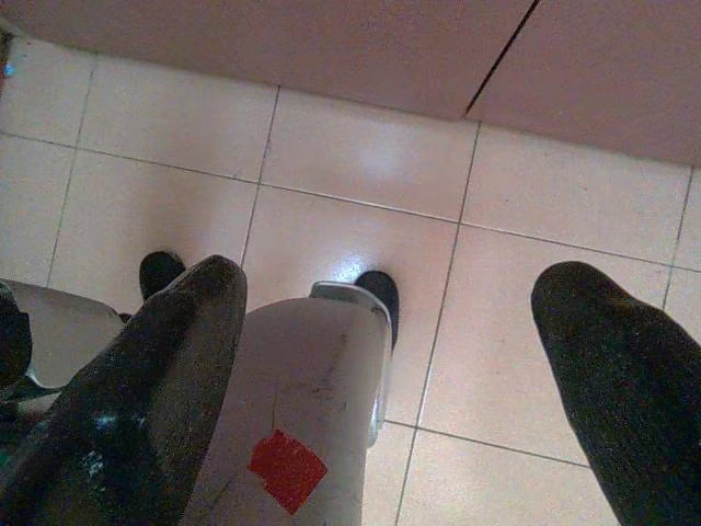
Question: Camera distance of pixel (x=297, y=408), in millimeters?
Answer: 122 millimetres

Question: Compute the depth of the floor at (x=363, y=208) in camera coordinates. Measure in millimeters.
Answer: 615 millimetres

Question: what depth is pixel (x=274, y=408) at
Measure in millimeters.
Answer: 120 millimetres

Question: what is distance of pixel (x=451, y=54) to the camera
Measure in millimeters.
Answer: 411 millimetres

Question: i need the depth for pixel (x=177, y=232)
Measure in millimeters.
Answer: 627 millimetres

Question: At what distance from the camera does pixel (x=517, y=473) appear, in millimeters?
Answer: 604 millimetres

